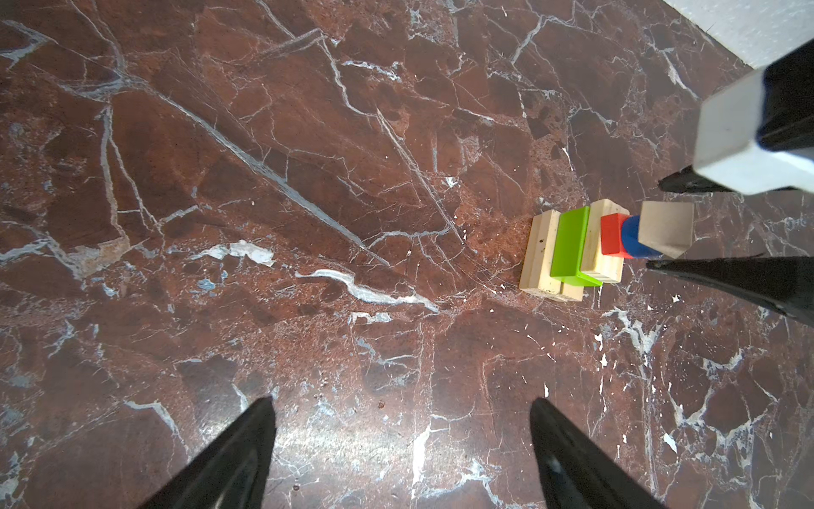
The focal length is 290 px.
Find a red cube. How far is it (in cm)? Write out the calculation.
Location: (611, 221)
Endpoints: (614, 214), (617, 256)
Size in the image = √((617 − 614)² + (256 − 214)²) = 42 px
Real size ≈ 3.2 cm
Depth = focal length × real size / size in the image = 290 × 3.2 / 42 = 22.1 cm
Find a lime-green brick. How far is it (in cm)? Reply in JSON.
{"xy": [566, 262], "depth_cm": 25.4}
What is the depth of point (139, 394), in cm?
19.3
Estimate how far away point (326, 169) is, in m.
0.245
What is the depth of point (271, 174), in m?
0.231
